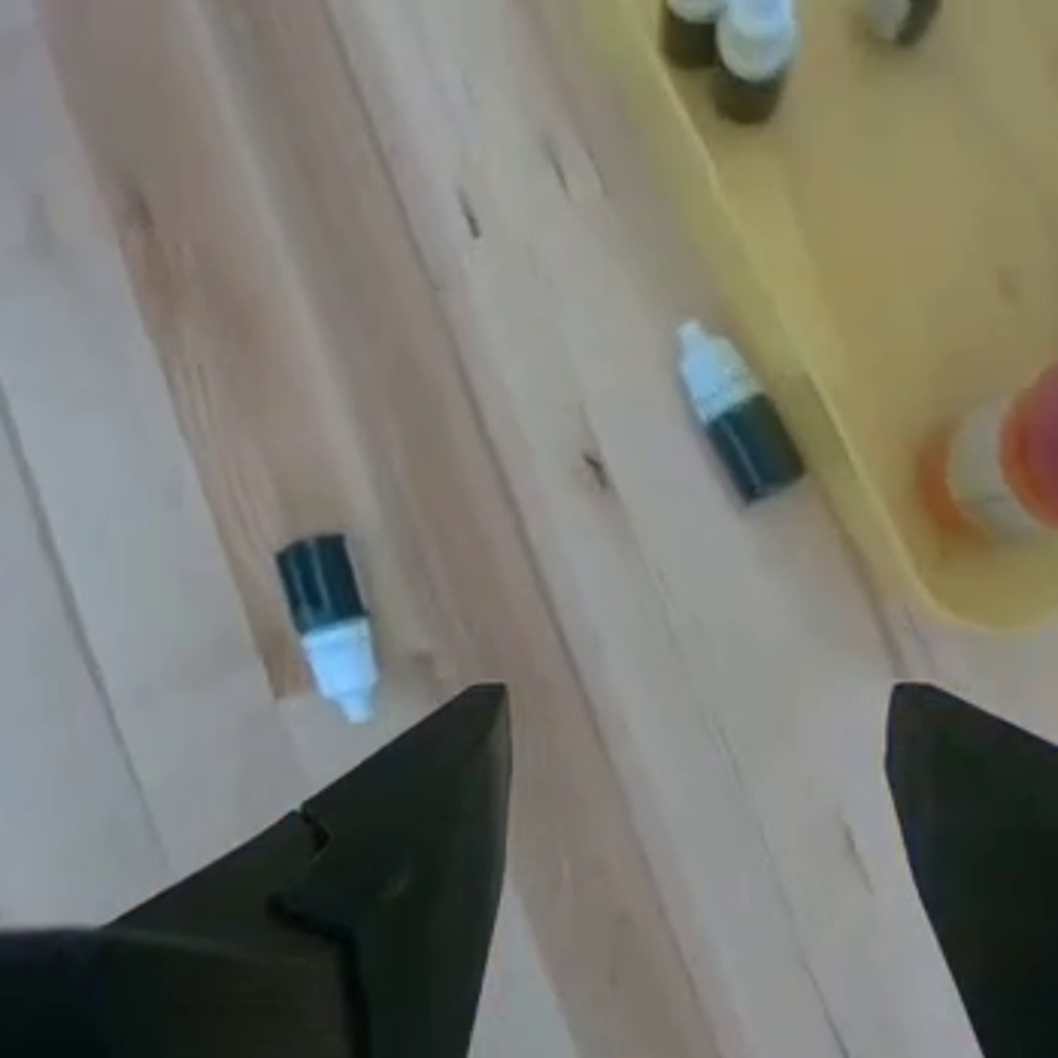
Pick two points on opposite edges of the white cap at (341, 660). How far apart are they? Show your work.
True size ≈ 2.6 cm
Edge pixels: (332, 625), (357, 722)
Size in pixels = sqrt((357 - 332)^2 + (722 - 625)^2) = 100 px
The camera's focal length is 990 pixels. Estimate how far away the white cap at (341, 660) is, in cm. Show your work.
Depth = focal length * true size / size in pixels = 990 * 2.6 / 100 = 25.7 cm
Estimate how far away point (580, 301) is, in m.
0.26
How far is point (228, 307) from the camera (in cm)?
26.6
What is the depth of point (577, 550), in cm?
26.1
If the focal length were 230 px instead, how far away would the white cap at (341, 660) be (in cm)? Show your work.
Depth = focal length * true size / size in pixels = 230 * 2.6 / 100 = 6.0 cm
